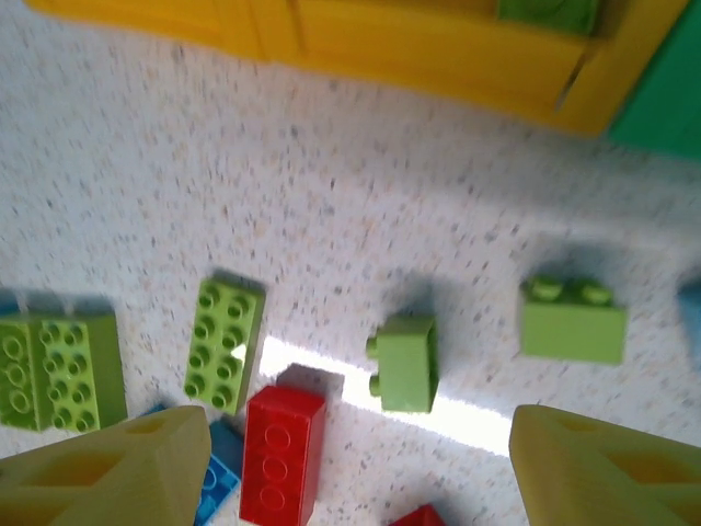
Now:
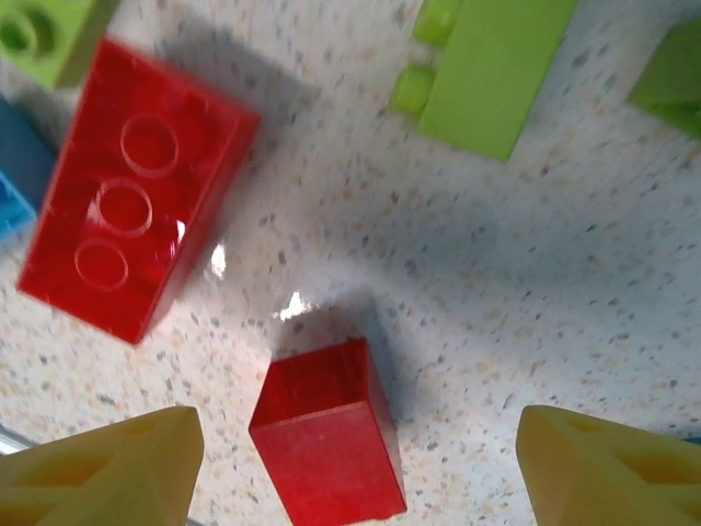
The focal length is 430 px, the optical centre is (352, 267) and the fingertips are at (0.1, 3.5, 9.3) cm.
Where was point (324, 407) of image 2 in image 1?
out of view
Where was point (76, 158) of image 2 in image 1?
[249, 452]
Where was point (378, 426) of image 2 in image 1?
out of view
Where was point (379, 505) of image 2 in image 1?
out of view
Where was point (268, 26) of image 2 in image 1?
[316, 354]
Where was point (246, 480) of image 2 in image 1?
out of view
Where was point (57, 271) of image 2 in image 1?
[254, 505]
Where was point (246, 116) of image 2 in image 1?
[318, 400]
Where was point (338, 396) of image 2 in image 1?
out of view
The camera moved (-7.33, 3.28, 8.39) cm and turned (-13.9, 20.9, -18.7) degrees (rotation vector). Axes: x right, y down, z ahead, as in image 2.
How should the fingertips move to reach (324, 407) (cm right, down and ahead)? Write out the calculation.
Same point in image 1: out of view, so can't triangulate
Depth ≈ 10.8 cm
Right of the camera = (x - centre x) × depth / focal length = (324 - 352) × 10.8 / 430 = -0.7 cm
Down from the camera = (y - centre y) × depth / focal length = (407 - 267) × 10.8 / 430 = 3.5 cm
From the fingertips = (right, down, depth) - fingertips = (-0.7, 3.5, 10.8) - (0.1, 3.5, 9.3) = (-0.8, 0.0, 1.5) cm
Between the fingers? maybe
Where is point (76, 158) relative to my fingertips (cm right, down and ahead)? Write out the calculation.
Same point in image 1: (249, 452)
Lens distortion: small
Without the rotation = (249, 452) rotated by (13.9, -20.9, 18.7) degrees = (27, 288)
Disparity in y = 288 - 158 = 130 px
Pixels from centre = 288 - 267 = 21 px
Depth = (focal length × move down - pixels from centre × move ahead) / disparity = (430 × 3.28 - 21 × 8.39) / 130 = (1410.4 - 176.19) / 130 = 1234.21 / 130 = 9.5 cm
Right of the camera = (x - centre x) × depth / focal length = (76 - 352) × 9.5 / 430 = -6.1 cm
Down from the camera = (y - centre y) × depth / focal length = (158 - 267) × 9.5 / 430 = -2.4 cm
From the fingertips = (right, down, depth) - fingertips = (-6.1, -2.4, 9.5) - (0.1, 3.5, 9.3) = (-6.2, -5.9, 0.2) cm
Between the fingers? no
